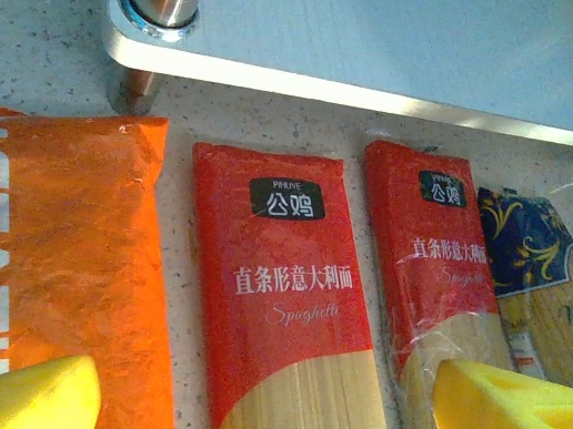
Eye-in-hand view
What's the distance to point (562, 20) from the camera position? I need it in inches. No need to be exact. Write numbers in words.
Fourteen inches.
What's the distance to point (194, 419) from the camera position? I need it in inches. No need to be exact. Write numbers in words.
Seven inches.
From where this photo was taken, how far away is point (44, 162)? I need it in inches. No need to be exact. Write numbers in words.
Six inches.
